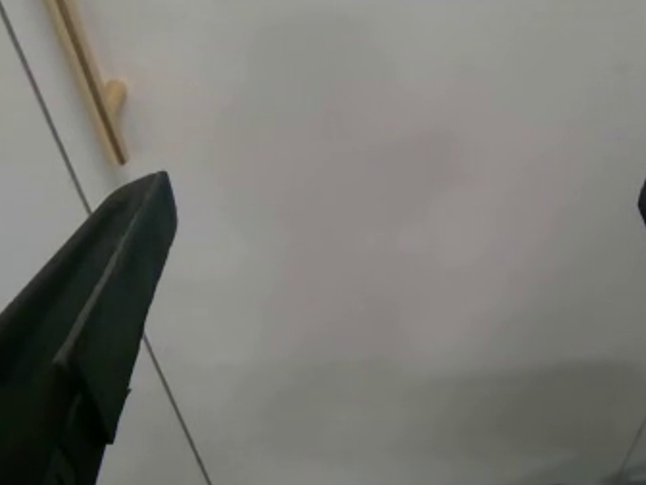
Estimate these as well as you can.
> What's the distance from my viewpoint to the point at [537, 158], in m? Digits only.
0.327
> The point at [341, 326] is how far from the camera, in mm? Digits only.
420
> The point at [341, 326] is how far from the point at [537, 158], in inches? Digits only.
6.8
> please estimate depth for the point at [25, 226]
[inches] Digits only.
13.8
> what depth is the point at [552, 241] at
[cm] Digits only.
37.2
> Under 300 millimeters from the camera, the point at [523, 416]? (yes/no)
no
